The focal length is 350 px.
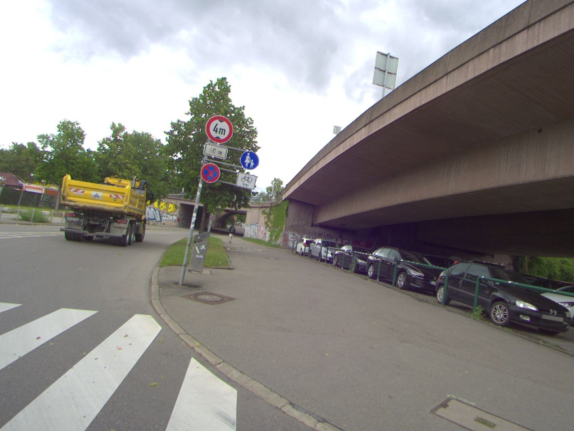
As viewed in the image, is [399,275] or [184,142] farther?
[184,142]

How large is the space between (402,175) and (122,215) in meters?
15.6

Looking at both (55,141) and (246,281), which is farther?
(55,141)

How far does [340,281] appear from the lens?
12.4 meters

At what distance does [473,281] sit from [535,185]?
608cm

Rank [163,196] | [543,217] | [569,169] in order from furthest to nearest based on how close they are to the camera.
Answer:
[163,196] → [543,217] → [569,169]

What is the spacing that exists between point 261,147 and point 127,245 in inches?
339

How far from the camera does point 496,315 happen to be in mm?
8095

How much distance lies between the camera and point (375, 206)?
24.6 meters

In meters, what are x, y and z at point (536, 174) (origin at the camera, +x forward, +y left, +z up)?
(12.64, -9.19, 1.44)

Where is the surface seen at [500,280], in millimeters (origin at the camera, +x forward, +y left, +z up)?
(9738, -6052, -1777)

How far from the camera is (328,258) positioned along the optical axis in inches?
907

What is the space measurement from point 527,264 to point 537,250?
1516 cm

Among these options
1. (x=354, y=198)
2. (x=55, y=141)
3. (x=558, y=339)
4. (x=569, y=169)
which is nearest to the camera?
(x=558, y=339)

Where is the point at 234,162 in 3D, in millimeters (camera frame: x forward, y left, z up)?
(19693, 2848, 2770)

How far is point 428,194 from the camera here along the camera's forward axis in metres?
18.5

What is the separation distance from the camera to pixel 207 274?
10.0 metres

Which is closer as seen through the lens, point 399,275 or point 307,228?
point 399,275

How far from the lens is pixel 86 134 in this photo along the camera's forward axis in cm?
4043

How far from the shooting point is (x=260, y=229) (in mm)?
55151

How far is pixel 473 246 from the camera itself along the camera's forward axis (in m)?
37.7

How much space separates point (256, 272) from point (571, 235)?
2180cm

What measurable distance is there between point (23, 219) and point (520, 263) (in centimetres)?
5184
